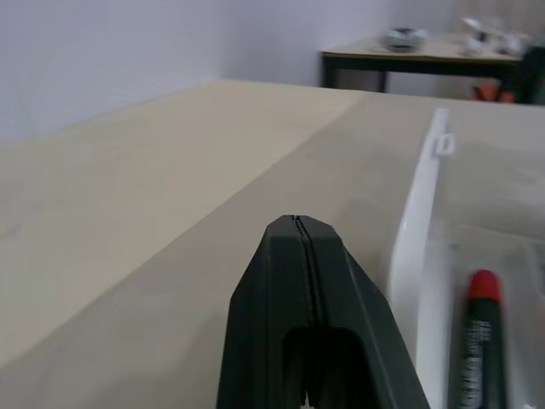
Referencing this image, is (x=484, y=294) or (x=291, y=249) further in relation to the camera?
(x=484, y=294)

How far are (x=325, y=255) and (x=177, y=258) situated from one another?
0.183m

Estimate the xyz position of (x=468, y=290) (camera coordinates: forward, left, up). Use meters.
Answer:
(0.181, -0.107, -0.046)

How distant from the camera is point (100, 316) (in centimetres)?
18.8

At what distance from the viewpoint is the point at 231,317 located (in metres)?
0.063

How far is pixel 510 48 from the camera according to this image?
109.3 centimetres

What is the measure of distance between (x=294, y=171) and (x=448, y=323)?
0.708 ft

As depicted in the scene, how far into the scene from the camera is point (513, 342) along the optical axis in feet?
0.544

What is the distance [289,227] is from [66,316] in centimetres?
17.1

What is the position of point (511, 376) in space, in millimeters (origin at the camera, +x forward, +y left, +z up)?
(151, -109, -77)

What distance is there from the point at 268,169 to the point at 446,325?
234 millimetres

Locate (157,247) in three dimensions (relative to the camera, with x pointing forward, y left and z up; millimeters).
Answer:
(244, 83, -30)

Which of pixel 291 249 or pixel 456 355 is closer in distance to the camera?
pixel 291 249

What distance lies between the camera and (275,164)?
0.368m

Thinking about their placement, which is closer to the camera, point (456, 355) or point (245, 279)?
point (245, 279)

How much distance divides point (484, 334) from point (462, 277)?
0.050 meters

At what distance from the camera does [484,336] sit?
15.4 centimetres

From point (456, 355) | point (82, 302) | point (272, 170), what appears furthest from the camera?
point (272, 170)

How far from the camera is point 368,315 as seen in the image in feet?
0.202

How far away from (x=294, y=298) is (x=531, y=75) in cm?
133.3

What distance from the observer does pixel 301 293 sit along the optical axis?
6.2 centimetres

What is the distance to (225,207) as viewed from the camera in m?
0.292

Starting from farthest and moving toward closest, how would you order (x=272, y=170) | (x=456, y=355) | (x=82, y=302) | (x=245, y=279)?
(x=272, y=170), (x=82, y=302), (x=456, y=355), (x=245, y=279)
